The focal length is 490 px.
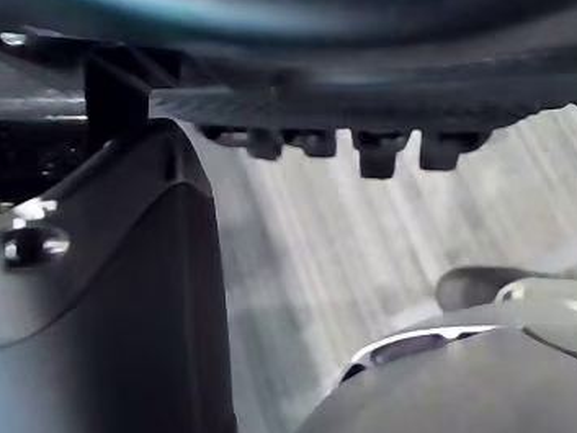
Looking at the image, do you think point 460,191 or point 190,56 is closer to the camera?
point 190,56

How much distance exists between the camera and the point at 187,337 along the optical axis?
0.065m

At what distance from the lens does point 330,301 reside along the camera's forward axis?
622 mm

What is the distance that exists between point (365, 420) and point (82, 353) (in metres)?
0.054

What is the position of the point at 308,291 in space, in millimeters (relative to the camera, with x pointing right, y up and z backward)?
(25, -94, -630)

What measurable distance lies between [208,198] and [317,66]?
0.025 meters

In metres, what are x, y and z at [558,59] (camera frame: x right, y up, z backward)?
(0.035, 0.020, -0.062)

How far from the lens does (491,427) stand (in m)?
0.081

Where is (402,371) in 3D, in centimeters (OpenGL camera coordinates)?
(2.5, -3.4, -10.9)

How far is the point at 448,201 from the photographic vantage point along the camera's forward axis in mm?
581

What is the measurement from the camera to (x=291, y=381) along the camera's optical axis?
0.635 meters

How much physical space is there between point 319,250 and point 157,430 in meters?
0.569

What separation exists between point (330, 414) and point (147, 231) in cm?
5.8

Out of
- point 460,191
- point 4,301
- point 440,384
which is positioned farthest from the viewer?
point 460,191

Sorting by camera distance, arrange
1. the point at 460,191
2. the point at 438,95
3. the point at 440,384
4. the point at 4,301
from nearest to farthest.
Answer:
the point at 4,301
the point at 438,95
the point at 440,384
the point at 460,191

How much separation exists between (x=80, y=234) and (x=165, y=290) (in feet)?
0.050

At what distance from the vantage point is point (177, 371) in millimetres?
63

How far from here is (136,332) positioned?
57 mm

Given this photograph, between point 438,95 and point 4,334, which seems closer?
point 4,334

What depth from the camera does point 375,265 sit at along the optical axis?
0.607 meters

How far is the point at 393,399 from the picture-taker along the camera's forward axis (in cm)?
9.4

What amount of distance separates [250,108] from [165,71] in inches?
0.63

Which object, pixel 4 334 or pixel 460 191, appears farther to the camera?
pixel 460 191
